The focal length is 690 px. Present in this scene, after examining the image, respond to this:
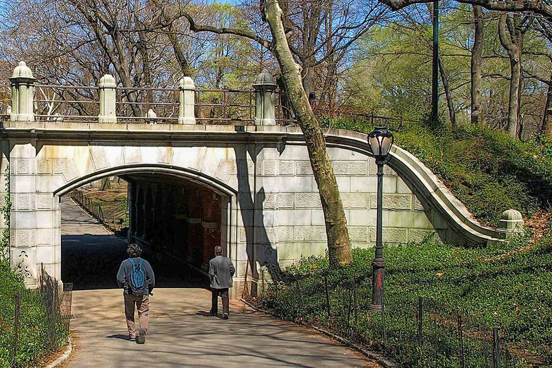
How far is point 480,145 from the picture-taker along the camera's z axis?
19516 mm

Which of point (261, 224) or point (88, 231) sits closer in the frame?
point (261, 224)

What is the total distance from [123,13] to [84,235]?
12.9 m

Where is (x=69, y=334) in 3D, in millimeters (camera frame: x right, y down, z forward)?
(-3546, 2576, 11828)

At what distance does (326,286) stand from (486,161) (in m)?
7.80

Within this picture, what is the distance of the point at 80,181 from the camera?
16484 millimetres

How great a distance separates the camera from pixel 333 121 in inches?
763

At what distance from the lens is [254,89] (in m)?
17.4

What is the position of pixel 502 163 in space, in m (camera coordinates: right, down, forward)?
(6.15, -0.55, 18.78)

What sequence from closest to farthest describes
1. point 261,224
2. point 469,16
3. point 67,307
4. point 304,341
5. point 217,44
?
1. point 304,341
2. point 67,307
3. point 261,224
4. point 469,16
5. point 217,44

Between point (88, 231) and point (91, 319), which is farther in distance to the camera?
point (88, 231)

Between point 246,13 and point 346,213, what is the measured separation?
13386 millimetres

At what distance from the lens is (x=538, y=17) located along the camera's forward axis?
52.2ft

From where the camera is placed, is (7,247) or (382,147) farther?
(7,247)

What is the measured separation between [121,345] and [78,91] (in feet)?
81.7

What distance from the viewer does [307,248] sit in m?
18.0

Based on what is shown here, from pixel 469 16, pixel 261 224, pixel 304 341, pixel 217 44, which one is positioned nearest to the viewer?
pixel 304 341

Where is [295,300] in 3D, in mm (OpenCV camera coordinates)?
(416, 2425, 14359)

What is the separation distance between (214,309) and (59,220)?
4434 millimetres

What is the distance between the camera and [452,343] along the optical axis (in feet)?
29.5

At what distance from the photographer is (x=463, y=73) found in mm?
38250

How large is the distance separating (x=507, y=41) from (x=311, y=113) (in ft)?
35.3

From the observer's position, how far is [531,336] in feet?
32.7
